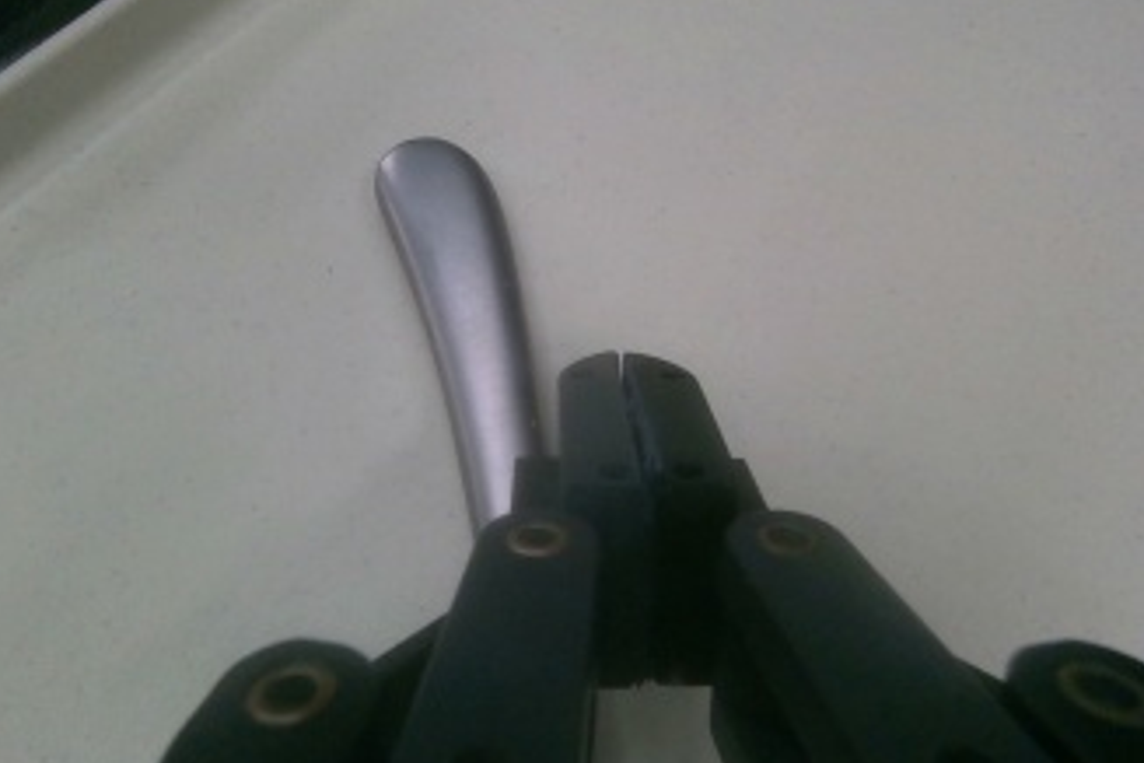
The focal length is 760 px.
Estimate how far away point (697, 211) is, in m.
0.13
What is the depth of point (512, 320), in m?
0.12
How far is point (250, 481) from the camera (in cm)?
10.9
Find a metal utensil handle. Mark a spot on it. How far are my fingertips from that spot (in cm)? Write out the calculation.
Where the fingertips would meet: pixel (610, 421), depth: about 11.4 cm
Metal utensil handle: pixel (460, 285), depth: about 11.9 cm
Forward = object depth - fingertip depth = 11.9 - 11.4 = 0.5 cm
Right of the fingertips: about -2.3 cm
Down from the fingertips: about -2.1 cm
Total distance = sqrt(forward^2 + right^2 + down^2) = sqrt(0.5^2 + (-2.3)^2 + (-2.1)^2) = 3.2 cm
